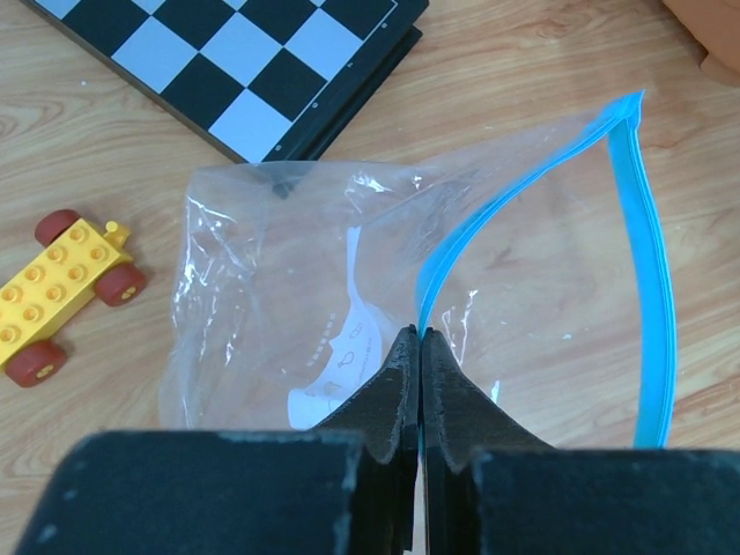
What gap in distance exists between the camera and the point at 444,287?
1.112ft

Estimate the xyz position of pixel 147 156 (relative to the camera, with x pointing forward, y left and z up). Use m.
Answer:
(0.345, 0.144, 0.079)

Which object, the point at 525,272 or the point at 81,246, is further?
the point at 525,272

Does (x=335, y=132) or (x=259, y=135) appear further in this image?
(x=335, y=132)

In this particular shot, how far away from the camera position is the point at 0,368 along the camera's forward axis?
304 mm

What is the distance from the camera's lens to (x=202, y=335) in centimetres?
32.5

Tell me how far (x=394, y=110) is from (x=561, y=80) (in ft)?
0.422

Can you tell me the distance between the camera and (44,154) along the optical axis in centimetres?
34.3

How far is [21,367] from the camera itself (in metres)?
0.303

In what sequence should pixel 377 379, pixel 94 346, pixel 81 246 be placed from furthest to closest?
pixel 94 346
pixel 81 246
pixel 377 379

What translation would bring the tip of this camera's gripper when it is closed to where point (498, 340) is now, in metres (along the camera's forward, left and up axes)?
(0.187, -0.073, -0.024)

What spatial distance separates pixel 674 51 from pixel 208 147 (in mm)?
357

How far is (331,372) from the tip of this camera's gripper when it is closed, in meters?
0.185

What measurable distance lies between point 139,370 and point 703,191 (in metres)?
0.416

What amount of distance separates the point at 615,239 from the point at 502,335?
111 millimetres

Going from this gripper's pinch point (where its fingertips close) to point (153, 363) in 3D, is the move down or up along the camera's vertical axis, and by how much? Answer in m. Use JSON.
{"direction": "down", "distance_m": 0.035}

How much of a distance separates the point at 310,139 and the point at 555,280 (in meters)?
0.190

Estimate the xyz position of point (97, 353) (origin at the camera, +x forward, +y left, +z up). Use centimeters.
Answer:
(32.9, 16.8, -4.7)

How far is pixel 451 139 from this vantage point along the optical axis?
1.154 ft

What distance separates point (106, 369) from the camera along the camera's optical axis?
1.076 feet

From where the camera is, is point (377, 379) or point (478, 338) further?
point (478, 338)

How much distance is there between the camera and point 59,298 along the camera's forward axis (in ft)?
0.992

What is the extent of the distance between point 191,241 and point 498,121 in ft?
0.741

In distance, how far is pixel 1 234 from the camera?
1.104ft

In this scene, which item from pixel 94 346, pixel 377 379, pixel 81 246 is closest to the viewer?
pixel 377 379

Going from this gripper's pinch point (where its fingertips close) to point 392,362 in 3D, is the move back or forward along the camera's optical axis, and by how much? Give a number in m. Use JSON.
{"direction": "back", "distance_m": 0.033}

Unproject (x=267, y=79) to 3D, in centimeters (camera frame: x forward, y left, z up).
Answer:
(31.5, 6.2, 12.1)
